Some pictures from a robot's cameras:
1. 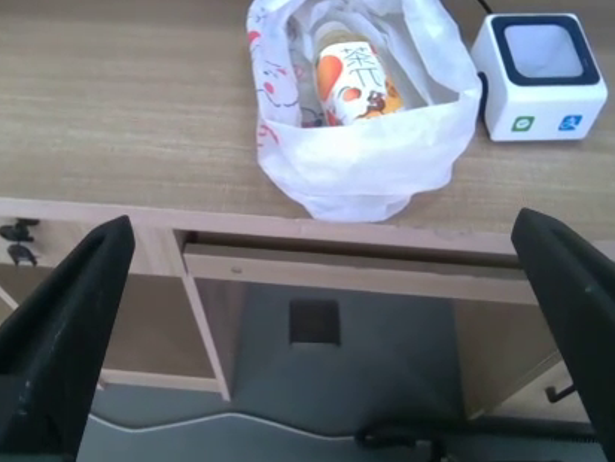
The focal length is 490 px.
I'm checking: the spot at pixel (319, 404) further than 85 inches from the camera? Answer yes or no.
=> no
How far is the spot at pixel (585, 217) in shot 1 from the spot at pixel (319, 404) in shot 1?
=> About 28.3 inches.
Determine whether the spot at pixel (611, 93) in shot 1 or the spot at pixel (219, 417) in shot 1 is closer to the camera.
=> the spot at pixel (611, 93) in shot 1
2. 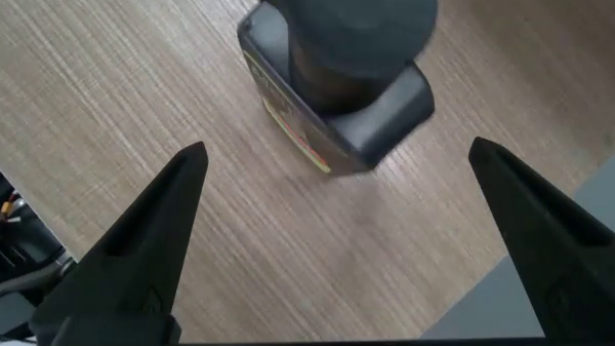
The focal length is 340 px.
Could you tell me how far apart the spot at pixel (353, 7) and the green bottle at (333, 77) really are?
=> 0.6 inches
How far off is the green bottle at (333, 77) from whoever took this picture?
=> It's about 2.9 inches away.
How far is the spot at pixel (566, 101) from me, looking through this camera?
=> Its depth is about 8.6 inches.
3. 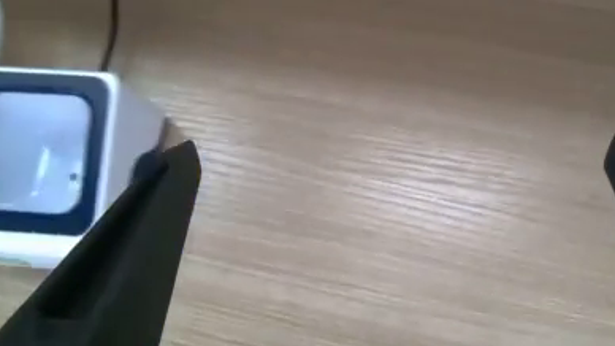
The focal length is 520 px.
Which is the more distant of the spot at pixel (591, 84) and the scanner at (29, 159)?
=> Farther: the spot at pixel (591, 84)
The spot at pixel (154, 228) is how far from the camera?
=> The camera is 4.0 inches from the spot at pixel (154, 228).
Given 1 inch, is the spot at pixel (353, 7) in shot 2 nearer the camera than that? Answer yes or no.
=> no
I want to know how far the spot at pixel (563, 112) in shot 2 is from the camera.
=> Estimated at 8.5 inches.
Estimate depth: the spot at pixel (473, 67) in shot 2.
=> 8.4 inches from the camera.
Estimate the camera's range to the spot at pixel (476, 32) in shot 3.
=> I'd estimate 14.6 inches.
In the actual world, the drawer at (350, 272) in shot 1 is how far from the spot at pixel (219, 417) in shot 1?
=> I'd say 24.8 inches.
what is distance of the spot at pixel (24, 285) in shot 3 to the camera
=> Estimated at 13.4 inches.
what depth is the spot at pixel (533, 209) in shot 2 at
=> Maybe 3.3 inches.
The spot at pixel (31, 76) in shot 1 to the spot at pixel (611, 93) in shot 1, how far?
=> ~23.8 inches
